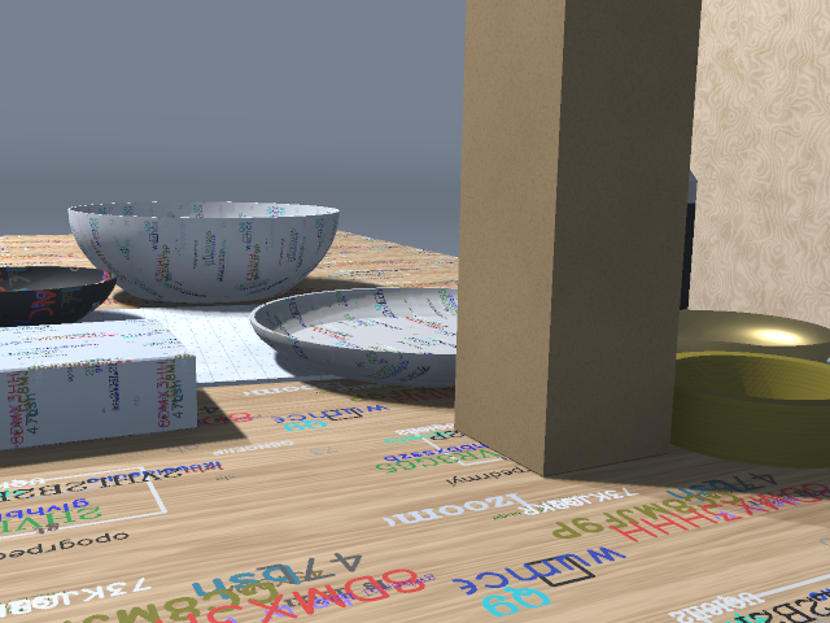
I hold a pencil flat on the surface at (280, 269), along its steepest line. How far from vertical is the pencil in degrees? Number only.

38

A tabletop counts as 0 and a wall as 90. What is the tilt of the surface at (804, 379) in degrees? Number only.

90

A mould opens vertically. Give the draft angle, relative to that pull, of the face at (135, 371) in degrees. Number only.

0

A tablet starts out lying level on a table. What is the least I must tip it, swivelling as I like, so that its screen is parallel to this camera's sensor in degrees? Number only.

80

